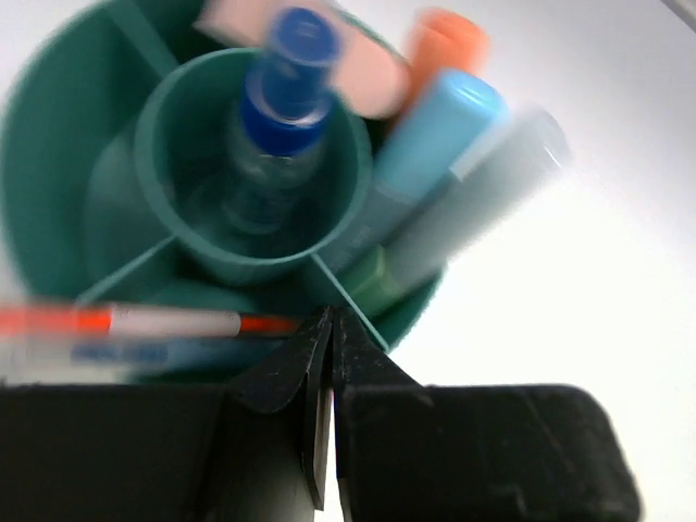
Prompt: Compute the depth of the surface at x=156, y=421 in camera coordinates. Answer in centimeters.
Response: 3.2 cm

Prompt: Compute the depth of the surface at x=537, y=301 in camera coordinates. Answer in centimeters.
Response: 27.3 cm

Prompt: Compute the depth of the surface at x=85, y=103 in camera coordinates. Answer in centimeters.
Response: 16.5 cm

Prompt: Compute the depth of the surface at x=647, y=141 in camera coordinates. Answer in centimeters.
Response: 32.1 cm

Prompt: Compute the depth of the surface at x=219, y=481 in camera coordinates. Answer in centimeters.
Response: 3.9 cm

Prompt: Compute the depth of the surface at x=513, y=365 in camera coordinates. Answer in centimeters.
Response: 26.2 cm

